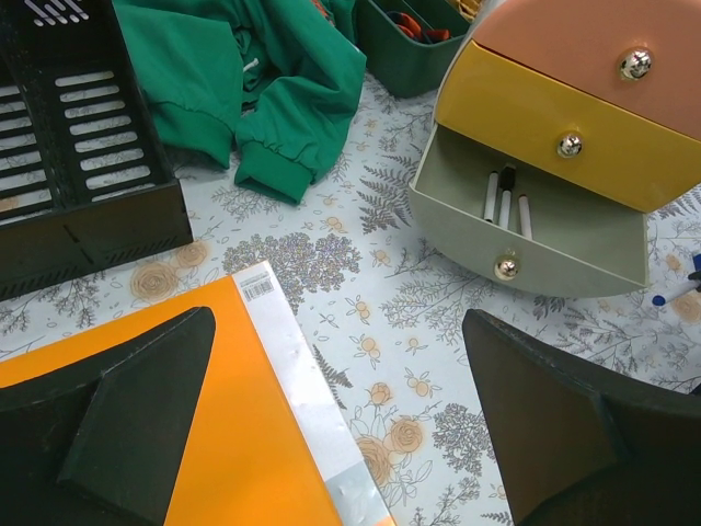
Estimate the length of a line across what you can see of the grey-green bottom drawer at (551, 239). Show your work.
Real size: about 21.3 cm
Edge pixels: (414, 180), (647, 281)
Size in pixels = sqrt((647 - 414)^2 + (281 - 180)^2) = 254 px
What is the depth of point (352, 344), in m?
0.38
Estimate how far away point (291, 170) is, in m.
0.43
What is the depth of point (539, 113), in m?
0.35
